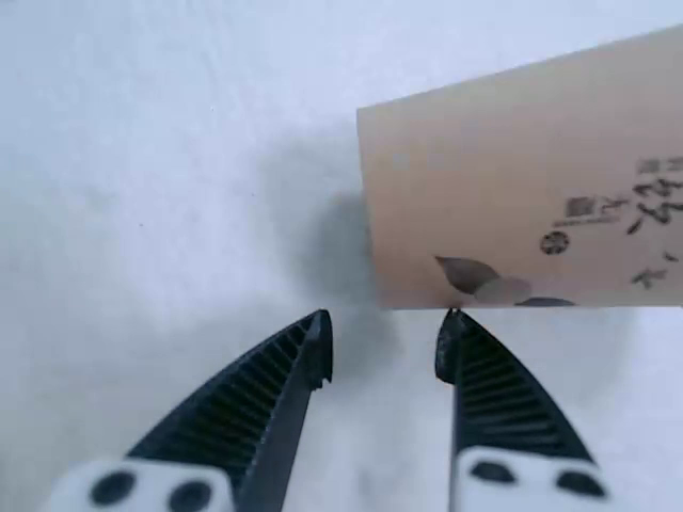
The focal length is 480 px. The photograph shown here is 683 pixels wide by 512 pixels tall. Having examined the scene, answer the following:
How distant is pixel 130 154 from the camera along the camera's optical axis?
15.8 centimetres

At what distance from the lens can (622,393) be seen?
15.1 centimetres

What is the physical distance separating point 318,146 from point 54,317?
98 mm

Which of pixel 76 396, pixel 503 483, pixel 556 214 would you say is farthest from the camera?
pixel 76 396

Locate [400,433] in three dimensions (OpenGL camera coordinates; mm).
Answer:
(19, -55, -144)

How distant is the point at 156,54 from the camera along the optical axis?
16.4cm

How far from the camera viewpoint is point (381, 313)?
0.491 feet

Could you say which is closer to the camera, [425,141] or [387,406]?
[425,141]

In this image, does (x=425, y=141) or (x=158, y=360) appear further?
(x=158, y=360)

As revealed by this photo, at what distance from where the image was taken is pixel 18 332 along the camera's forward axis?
0.147 meters

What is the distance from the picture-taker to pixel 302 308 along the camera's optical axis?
0.494ft

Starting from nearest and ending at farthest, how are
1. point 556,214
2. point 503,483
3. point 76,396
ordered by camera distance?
point 503,483
point 556,214
point 76,396

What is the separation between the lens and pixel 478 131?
0.330ft

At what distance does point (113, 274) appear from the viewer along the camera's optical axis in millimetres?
151

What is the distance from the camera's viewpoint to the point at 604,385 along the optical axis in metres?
0.151

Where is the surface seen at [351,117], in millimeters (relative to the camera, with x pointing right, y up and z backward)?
(5, 45, -165)

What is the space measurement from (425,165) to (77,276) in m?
0.112

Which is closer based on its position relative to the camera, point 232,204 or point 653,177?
point 653,177

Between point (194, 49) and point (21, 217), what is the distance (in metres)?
0.078

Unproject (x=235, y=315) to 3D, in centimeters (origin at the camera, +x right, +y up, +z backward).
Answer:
(-3.1, -2.0, -15.0)

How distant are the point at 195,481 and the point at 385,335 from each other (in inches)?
3.23

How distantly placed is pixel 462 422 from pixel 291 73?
4.94 inches
